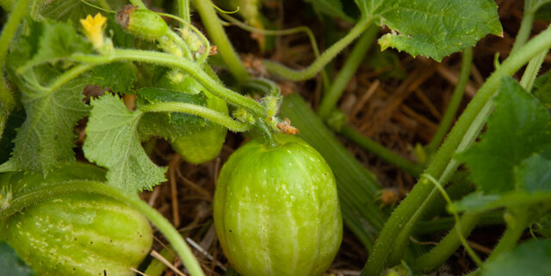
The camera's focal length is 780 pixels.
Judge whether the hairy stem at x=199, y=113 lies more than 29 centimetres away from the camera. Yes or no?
yes

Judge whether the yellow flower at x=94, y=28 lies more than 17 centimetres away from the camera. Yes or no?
yes

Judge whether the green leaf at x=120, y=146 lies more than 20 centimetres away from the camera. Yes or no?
yes

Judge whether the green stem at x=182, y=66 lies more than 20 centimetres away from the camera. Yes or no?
yes

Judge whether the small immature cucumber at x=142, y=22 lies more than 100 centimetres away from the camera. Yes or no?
no

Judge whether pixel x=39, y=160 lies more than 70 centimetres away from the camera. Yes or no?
no

